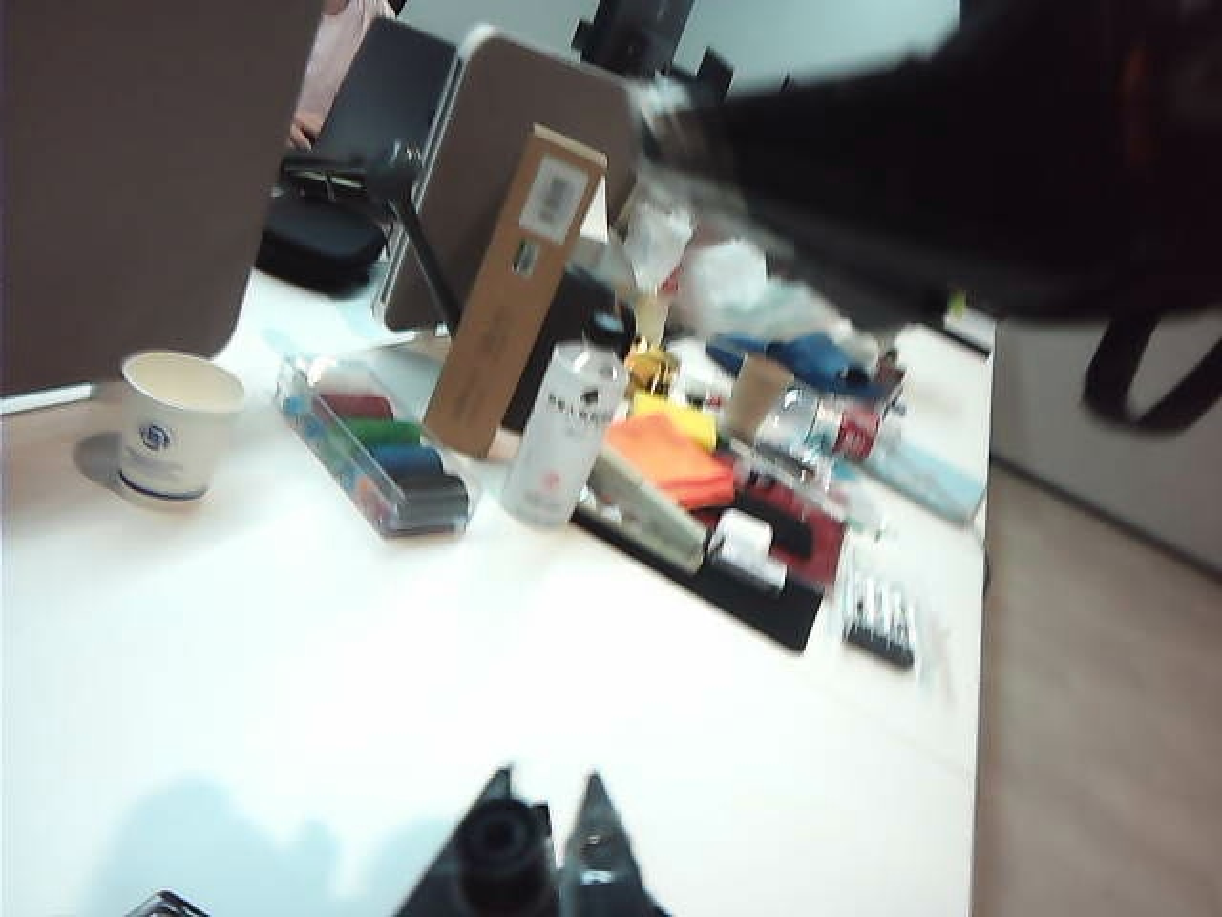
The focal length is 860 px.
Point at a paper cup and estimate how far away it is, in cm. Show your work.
Location: (178, 421)
Edge pixels: (178, 500), (184, 353)
Size in the image = √((184 − 178)² + (500 − 353)²) = 147 px
Actual size ≈ 9.8 cm
Distance = focal length × actual size ÷ size in the image = 860 × 9.8 ÷ 147 = 57.3 cm
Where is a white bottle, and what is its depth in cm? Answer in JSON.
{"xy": [562, 436], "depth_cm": 70.4}
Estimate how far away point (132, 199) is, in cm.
57.1
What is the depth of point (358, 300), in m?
1.035
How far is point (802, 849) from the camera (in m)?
0.540
